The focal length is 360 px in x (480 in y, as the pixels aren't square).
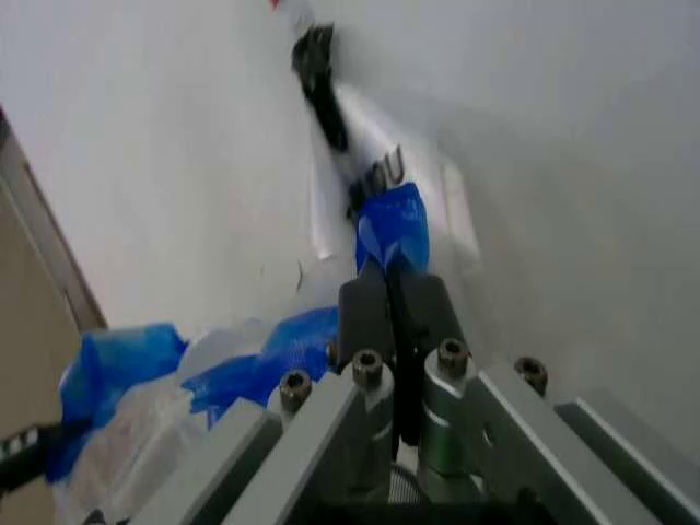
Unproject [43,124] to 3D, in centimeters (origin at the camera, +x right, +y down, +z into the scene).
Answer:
(-69.4, -24.3, 81.1)

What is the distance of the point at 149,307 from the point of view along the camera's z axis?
2.669 feet

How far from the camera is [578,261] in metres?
0.416

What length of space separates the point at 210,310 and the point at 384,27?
1.699 ft

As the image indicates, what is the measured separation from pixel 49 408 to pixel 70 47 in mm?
1719

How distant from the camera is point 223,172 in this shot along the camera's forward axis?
0.616 m

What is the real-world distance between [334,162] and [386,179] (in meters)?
0.080

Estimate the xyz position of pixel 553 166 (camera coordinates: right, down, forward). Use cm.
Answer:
(24.1, -8.4, 40.3)

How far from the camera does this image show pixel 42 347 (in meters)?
1.843

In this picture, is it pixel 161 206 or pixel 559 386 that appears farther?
pixel 161 206

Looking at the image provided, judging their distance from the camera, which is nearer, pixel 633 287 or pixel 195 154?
pixel 633 287

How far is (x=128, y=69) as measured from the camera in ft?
2.133

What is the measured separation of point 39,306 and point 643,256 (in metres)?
2.457

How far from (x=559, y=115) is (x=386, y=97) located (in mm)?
202

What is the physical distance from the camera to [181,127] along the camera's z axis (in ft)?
2.071

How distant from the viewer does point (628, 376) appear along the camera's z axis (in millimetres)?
423

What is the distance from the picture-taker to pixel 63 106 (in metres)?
0.761

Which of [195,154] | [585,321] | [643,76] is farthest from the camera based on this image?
[195,154]

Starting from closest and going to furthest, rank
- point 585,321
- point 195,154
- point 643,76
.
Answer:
point 643,76 < point 585,321 < point 195,154

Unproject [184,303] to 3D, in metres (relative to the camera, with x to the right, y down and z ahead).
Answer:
(-0.342, 0.062, 0.756)

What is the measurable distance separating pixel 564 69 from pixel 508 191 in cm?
11.2

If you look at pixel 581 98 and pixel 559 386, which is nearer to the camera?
pixel 581 98

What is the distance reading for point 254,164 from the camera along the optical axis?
0.584 metres
